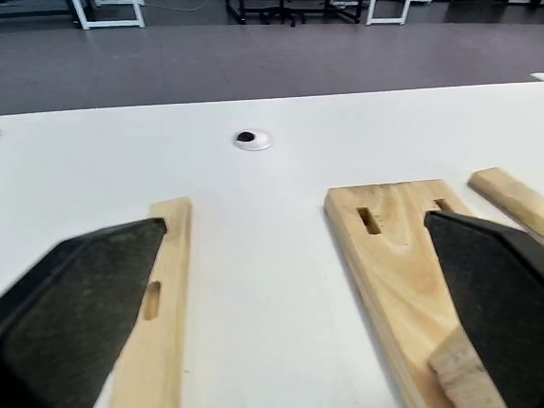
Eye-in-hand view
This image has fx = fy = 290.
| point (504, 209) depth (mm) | 332 |
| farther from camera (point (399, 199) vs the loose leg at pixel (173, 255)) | point (399, 199) |
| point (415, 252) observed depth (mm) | 247 |
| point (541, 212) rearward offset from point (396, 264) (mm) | 67 |
